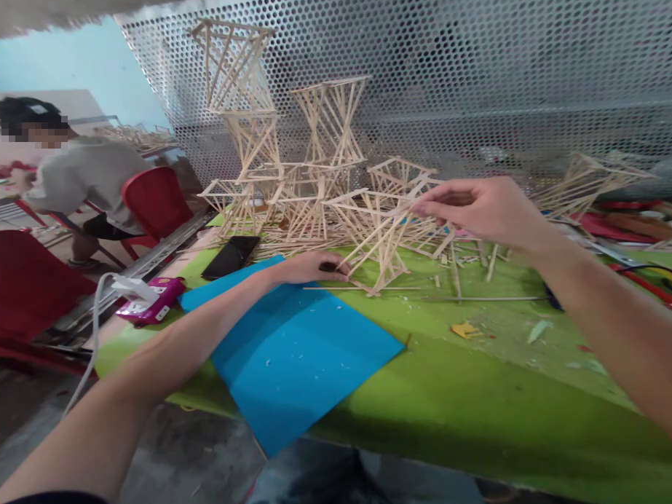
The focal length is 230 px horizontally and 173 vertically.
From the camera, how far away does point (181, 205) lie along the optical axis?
1.459m

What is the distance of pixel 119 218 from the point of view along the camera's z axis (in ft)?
3.365

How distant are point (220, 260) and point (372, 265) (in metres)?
0.682

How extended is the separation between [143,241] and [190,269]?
1.249 m

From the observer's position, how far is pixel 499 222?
25.7 centimetres

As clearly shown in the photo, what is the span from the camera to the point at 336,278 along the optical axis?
0.404 metres

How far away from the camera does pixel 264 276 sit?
0.345 meters

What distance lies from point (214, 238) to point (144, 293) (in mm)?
258

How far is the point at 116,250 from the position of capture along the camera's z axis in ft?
5.948

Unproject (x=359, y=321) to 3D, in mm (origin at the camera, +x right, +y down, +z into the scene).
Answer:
(33, 135, 344)

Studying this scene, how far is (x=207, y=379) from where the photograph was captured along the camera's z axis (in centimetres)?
26.9

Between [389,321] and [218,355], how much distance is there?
24.6 cm

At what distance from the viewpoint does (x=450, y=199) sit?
0.309 meters

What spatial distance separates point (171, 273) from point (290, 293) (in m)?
0.260

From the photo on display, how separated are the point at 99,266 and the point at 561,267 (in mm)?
2505

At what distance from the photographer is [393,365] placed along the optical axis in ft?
0.964

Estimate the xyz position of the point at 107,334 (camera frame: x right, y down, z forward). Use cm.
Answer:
(-35.4, 17.1, 30.5)

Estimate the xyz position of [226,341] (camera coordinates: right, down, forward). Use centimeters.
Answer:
(-15.4, 16.7, 30.1)
